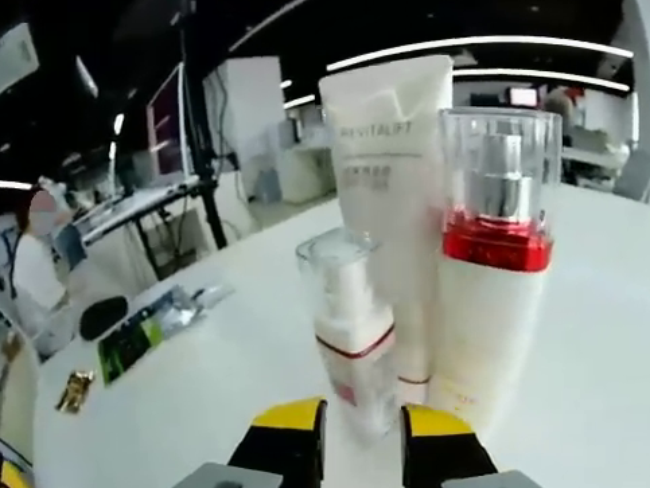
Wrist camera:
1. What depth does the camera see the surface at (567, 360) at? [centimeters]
Approx. 14.1 centimeters
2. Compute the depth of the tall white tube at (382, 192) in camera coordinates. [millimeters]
Approx. 107 millimeters
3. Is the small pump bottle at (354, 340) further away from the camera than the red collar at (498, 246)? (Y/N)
Y
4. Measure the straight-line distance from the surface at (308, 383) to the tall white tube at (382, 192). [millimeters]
Approx. 151 millimeters
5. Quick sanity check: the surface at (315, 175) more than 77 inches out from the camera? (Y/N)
Y
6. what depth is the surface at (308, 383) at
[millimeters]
Approx. 190 millimeters
